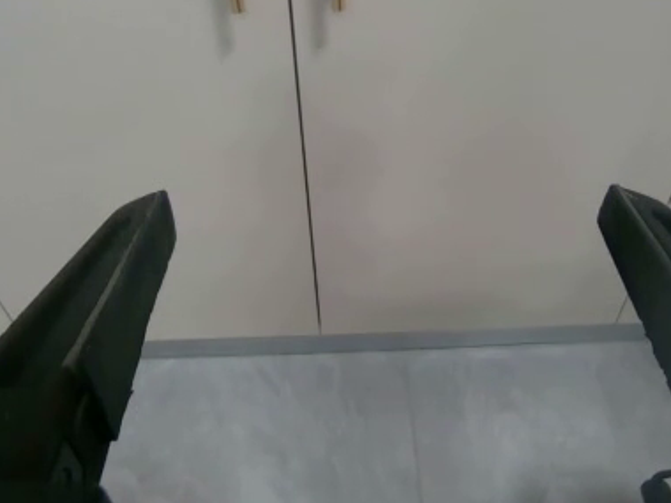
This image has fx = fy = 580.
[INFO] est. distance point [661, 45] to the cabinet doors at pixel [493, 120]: 0.161 meters
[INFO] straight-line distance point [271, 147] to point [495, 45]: 0.233 meters
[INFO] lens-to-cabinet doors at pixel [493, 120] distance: 0.560 meters
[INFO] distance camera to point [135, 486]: 0.760 meters
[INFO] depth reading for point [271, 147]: 0.576 meters
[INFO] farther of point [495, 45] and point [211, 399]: point [211, 399]
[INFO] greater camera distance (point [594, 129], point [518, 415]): point [518, 415]
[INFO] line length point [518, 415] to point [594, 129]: 0.423 meters
